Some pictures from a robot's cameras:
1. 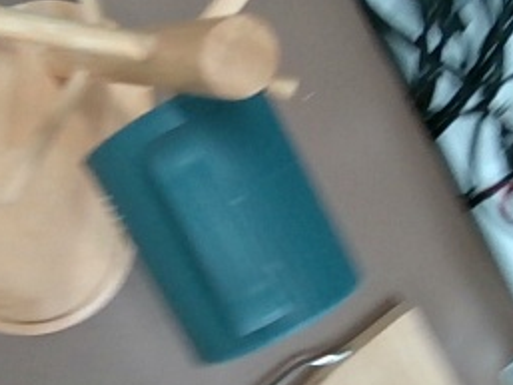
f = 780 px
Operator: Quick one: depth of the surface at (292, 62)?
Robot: Depth: 55.9 centimeters.
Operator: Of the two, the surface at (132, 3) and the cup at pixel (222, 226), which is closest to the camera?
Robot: The cup at pixel (222, 226) sits closer.
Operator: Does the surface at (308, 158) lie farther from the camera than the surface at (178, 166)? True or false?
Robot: True
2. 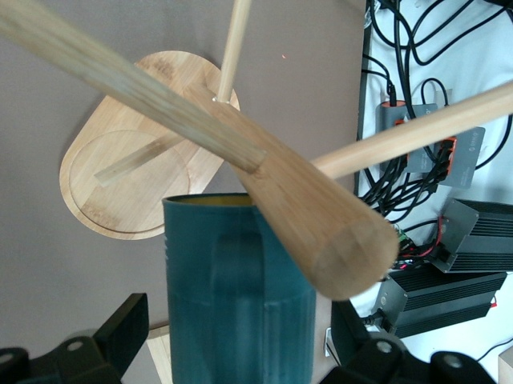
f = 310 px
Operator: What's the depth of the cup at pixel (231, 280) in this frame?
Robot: It's roughly 11.4 centimeters from the lens.
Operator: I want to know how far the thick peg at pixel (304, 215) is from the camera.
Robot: Around 7.7 centimeters.
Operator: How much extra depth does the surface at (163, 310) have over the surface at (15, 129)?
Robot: The surface at (163, 310) is farther by 14.5 centimeters.
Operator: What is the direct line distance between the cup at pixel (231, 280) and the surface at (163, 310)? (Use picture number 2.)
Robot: Estimated: 36.2 centimeters.
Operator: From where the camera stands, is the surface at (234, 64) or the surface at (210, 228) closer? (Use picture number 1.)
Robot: The closer one is the surface at (234, 64).
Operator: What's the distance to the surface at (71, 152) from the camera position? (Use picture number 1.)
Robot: Roughly 49.1 centimeters.
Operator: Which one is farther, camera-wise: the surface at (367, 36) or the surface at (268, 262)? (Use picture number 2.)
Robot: Looks like the surface at (367, 36).
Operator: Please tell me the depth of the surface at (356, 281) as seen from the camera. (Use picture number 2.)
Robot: 7.6 centimeters.
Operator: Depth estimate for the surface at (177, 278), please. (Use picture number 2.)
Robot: Around 13.0 centimeters.
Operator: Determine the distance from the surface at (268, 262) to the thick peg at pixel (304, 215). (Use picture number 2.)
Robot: Roughly 4.6 centimeters.
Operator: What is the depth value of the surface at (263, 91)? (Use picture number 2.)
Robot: Depth: 34.1 centimeters.
